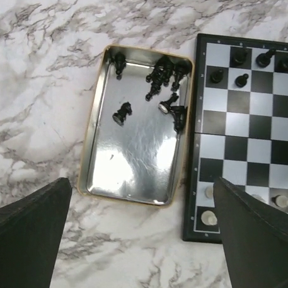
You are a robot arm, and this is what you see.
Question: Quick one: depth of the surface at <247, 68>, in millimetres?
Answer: Estimated at 374 millimetres.

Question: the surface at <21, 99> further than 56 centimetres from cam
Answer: No

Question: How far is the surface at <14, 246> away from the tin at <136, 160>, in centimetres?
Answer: I get 28 centimetres.

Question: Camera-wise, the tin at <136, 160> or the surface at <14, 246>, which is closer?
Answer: The surface at <14, 246> sits closer.

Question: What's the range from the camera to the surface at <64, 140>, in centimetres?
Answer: Maybe 38 centimetres.

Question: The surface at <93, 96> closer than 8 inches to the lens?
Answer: No

